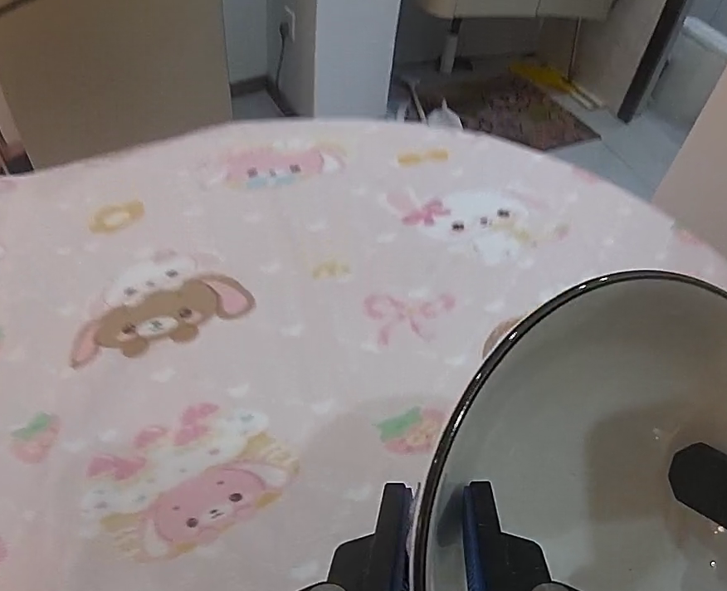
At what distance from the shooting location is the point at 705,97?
5.919ft

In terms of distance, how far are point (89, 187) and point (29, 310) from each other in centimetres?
10.3

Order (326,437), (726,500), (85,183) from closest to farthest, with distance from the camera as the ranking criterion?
(726,500)
(326,437)
(85,183)

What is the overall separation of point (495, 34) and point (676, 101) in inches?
34.50

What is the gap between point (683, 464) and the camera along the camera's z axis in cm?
11.9

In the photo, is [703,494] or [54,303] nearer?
[703,494]

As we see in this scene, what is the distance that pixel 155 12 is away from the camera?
2.984 feet

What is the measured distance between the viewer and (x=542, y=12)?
1.425 m

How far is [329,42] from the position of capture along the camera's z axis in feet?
4.132

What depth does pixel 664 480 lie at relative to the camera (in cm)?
12.5

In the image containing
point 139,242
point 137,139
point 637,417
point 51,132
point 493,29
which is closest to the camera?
point 637,417

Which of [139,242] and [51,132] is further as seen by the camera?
[51,132]

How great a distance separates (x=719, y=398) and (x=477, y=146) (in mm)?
269

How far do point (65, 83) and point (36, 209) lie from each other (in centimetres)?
86.6

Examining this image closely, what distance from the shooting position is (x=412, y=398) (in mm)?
222

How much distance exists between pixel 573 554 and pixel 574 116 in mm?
1986

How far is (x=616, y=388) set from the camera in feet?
0.402

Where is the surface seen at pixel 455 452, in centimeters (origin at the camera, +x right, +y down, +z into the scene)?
(1.9, 3.3, 10.2)

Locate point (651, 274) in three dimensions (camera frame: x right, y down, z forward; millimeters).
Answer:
(68, -7, 108)

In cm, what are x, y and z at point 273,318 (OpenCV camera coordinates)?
(-4.4, 1.0, 24.7)

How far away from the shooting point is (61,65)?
88.3 centimetres

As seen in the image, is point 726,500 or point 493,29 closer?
point 726,500

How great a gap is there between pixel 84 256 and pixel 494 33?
2.103 meters
